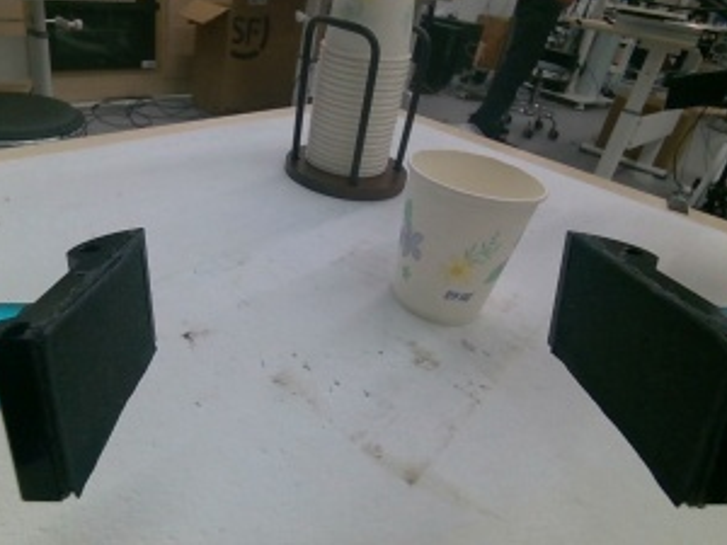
Q1. how wide the paper cup is?
1) 5.9 cm
2) 10.2 cm
A1. 1

Q2. please estimate depth for the paper cup
1) 26.5 cm
2) 14.7 cm
A2. 1

Q3. What would a ruler say the paper cup is, lengthwise?
1) 18.3 cm
2) 9.8 cm
A3. 2

